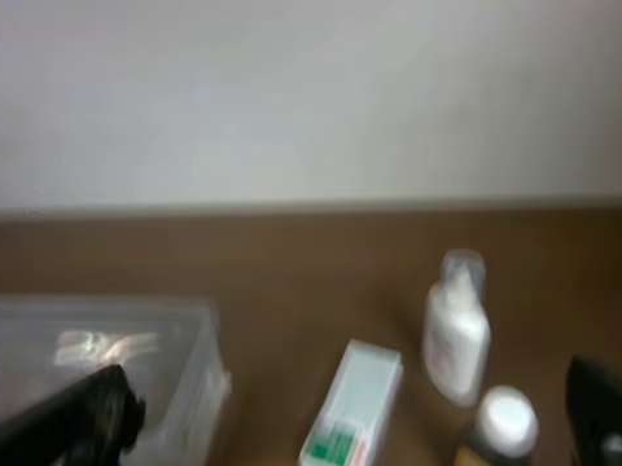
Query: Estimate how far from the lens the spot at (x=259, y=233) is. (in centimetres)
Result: 62.4 centimetres
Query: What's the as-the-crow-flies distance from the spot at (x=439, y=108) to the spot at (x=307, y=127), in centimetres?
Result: 19.0 centimetres
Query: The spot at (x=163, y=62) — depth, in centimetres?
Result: 58.4 centimetres
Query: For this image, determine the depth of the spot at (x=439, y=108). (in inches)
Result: 22.8 inches
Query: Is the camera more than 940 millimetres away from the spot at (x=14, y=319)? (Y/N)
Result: N
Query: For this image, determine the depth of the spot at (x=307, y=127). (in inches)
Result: 24.3 inches
